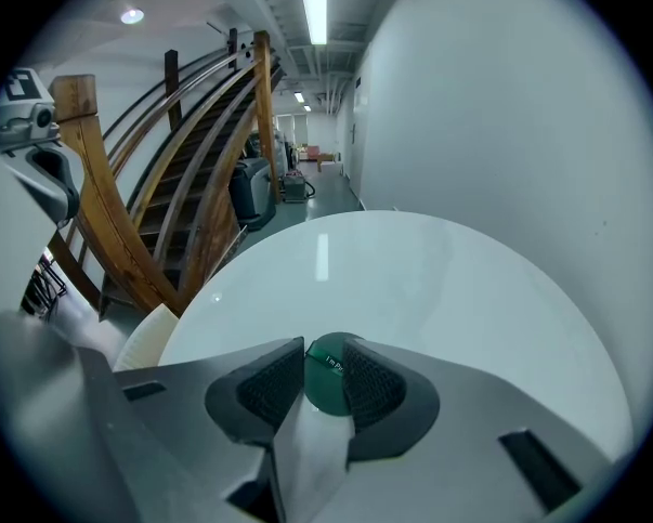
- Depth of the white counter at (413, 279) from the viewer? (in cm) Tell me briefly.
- Looks like 17.2 cm.
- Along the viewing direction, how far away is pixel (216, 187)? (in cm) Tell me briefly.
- Depth: 106.9 cm.
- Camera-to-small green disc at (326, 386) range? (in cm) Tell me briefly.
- Close to 10.0 cm.
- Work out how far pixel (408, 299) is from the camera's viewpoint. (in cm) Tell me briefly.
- Approximately 15.3 cm.
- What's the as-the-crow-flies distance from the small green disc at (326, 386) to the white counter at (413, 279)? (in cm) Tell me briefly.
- It comes to 13.9 cm.
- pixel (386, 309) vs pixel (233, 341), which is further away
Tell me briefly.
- My answer is pixel (386, 309).
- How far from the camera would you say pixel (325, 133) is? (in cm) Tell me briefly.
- It's 352.7 cm away.
